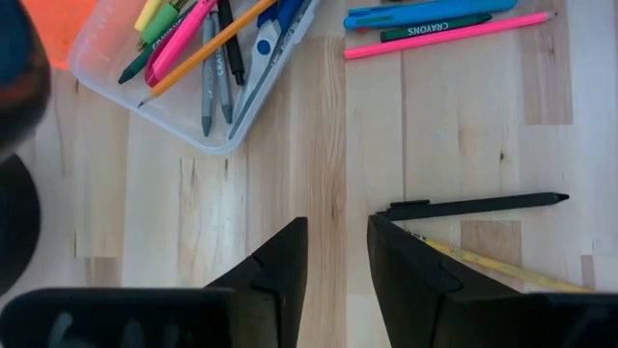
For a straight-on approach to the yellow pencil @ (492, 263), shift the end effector twelve centimetres to the right and eight centimetres down.
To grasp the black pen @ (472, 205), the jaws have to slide right.
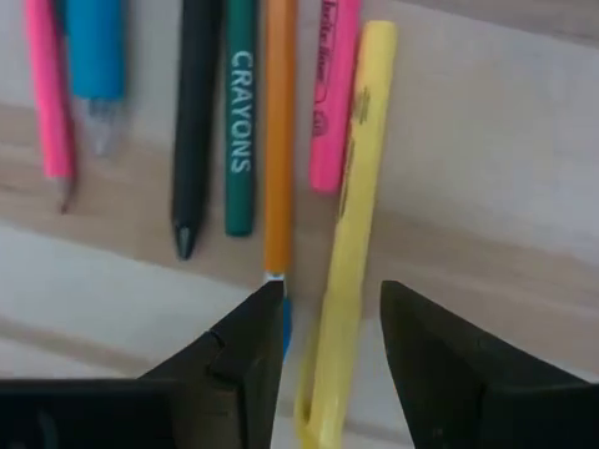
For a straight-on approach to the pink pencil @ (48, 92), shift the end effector eight centimetres to the left and five centimetres up.
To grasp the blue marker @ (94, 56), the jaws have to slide left.
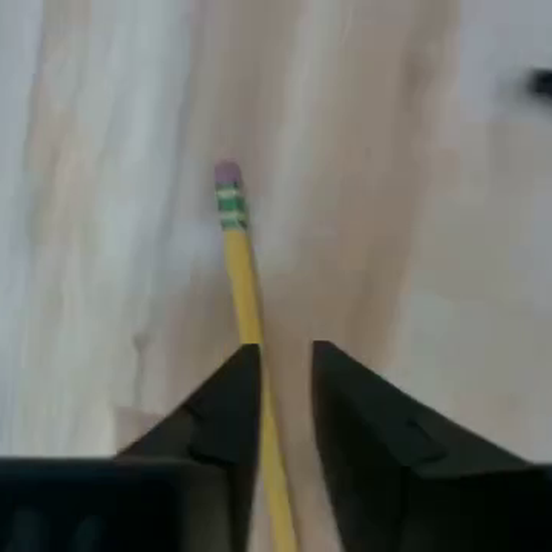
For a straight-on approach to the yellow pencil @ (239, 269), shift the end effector one centimetre to the left and one centimetre up.
